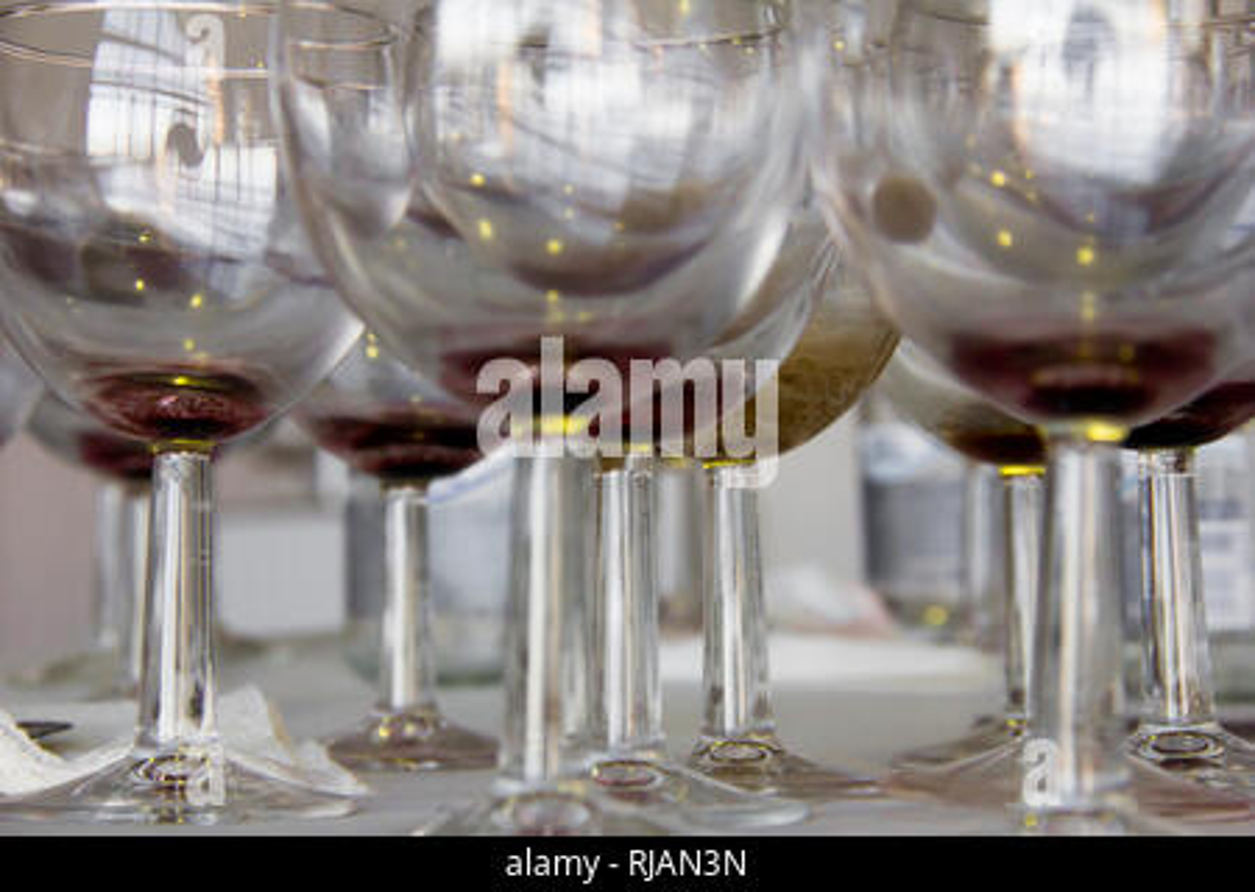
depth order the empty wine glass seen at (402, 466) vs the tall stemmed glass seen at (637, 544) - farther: The empty wine glass
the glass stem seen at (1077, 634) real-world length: 6 centimeters
